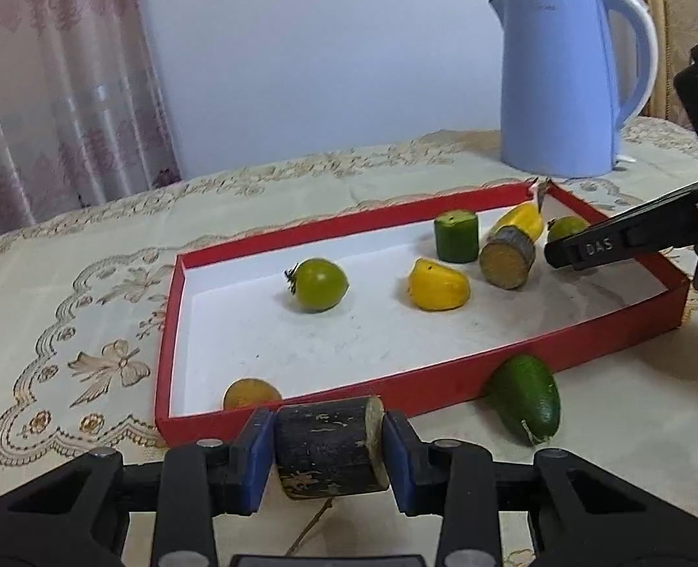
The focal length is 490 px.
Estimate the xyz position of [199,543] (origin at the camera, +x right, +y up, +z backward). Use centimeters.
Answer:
(-2.2, -3.8, -6.2)

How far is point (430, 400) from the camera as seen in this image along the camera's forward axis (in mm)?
231

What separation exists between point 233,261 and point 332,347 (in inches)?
4.91

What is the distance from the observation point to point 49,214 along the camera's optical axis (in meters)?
0.937

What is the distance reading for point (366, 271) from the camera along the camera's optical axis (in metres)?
0.368

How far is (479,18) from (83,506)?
1.319 metres

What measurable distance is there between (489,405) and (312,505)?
102 mm

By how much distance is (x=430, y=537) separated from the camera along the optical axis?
0.574 ft

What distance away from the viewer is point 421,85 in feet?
3.956

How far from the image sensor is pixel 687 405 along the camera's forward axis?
0.210 m

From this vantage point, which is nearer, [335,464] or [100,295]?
[335,464]

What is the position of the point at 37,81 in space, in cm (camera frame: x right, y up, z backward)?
(-69.9, 46.8, -87.6)

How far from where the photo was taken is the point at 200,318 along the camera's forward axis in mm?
336

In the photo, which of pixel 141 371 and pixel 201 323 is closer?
pixel 141 371

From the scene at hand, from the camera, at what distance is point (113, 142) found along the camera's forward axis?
1167 millimetres

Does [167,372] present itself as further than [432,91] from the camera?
No

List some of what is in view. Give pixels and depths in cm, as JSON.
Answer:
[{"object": "small brown fruit", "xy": [252, 393], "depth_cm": 22.6}, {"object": "blue kettle", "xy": [561, 77], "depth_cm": 47.9}, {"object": "green avocado", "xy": [525, 397], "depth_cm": 20.9}, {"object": "red tray", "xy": [398, 384], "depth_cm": 21.9}, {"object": "yellow fruit", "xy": [438, 283], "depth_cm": 30.6}]

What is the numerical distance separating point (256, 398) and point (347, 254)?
0.188m
